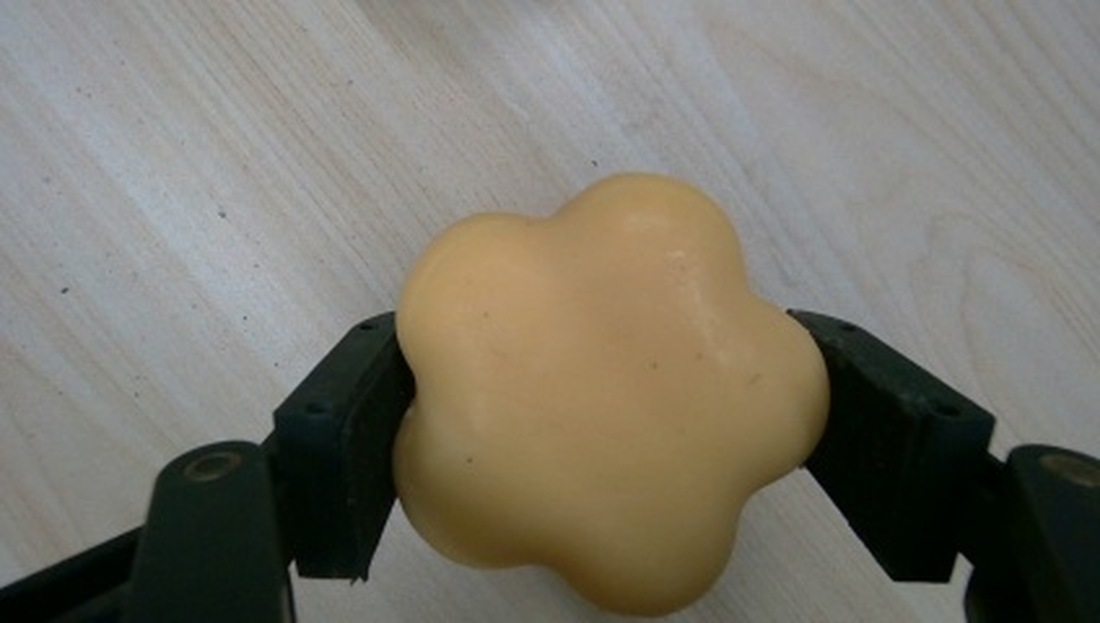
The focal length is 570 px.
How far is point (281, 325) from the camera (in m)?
0.13
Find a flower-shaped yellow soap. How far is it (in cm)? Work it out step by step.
Location: (621, 403)
Opposite edges: (420, 390), (827, 397)
Size in the image = sqrt((827 - 420)**2 + (397 - 390)**2) = 407 px
Physical size ~ 5.6 cm
Distance from the camera = focal length * physical size / size in the image = 570 * 5.6 / 407 = 7.8 cm
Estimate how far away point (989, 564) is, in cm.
6.3
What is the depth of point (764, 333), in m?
0.07
